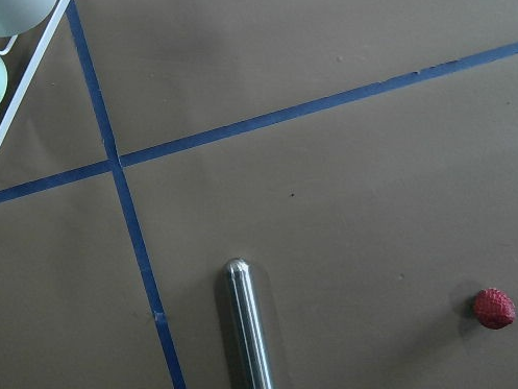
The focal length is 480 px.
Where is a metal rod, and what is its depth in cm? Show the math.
Position in the image: (237, 269)
Edge pixels: (236, 327), (260, 322)
Span in the image = √((260 − 236)² + (327 − 322)²) = 25 px
Actual span ≈ 2.0 cm
Distance from the camera = focal length × actual span ÷ span in the image = 480 × 2.0 ÷ 25 = 38.4 cm
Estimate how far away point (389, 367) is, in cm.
40.8
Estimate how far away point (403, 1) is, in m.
0.409
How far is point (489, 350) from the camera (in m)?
0.408
